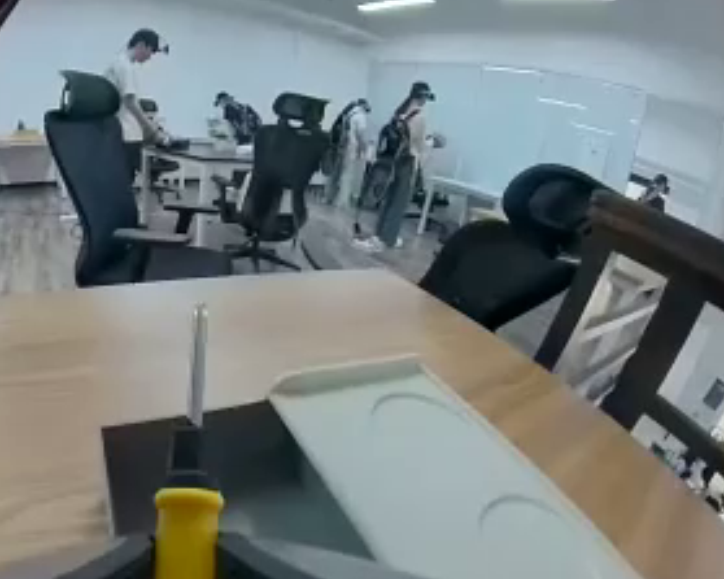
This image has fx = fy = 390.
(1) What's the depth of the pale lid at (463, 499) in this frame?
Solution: 0.23 m
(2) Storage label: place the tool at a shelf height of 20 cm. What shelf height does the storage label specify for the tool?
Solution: 20 cm
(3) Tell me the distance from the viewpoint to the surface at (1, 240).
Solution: 2.25 m
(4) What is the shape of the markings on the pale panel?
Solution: Curved arcs
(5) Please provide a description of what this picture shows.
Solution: The picture shows a wood-topped table bearing a pale panel and a dark recess, with a yellow-handled tool in the foreground and office chairs and several people in a bright room behind.
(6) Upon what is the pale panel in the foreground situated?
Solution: On a table
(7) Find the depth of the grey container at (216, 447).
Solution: 0.25 m
